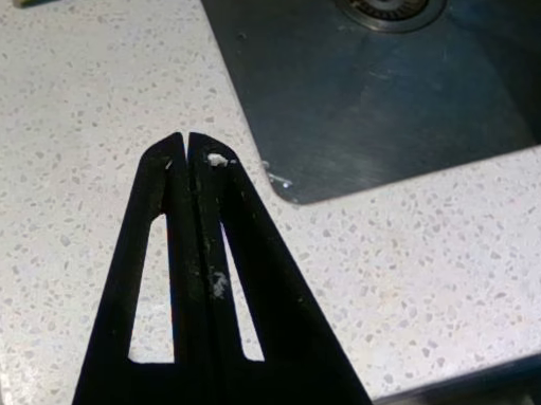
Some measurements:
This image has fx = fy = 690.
1. Using depth, how far is point 80,74 from point 76,80 (millimetres)?
4 mm
2. In this photo, does point 111,208 lie less than 100 mm from the point the shot was taken from?
no
3. From the camera's point of view, is point 76,80 or point 460,89 farther away?
point 460,89
